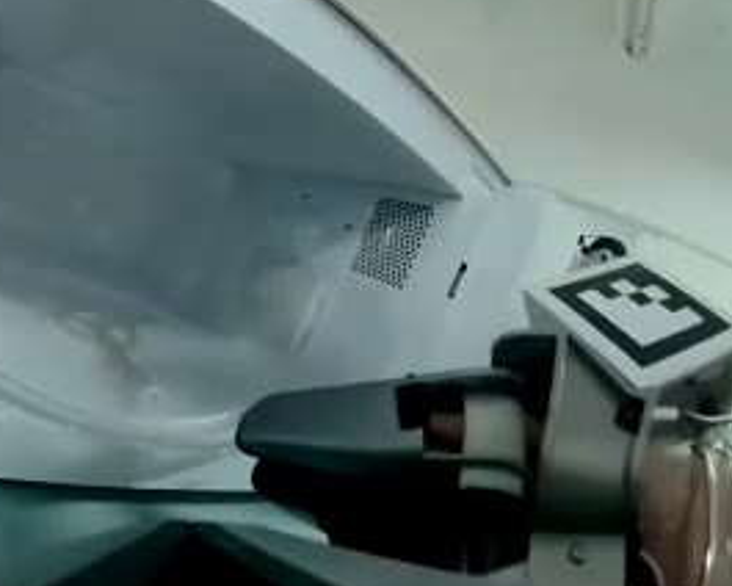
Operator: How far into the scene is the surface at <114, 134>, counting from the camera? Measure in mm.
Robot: Approximately 322 mm.
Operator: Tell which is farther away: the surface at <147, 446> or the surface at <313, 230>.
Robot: The surface at <313, 230>.
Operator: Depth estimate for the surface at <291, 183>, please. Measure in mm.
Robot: Approximately 364 mm.
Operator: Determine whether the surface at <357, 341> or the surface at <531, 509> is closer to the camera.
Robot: The surface at <531, 509>.
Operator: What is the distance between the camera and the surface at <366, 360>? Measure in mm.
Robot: Approximately 276 mm.
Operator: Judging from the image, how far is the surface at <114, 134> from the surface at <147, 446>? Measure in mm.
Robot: Approximately 301 mm.
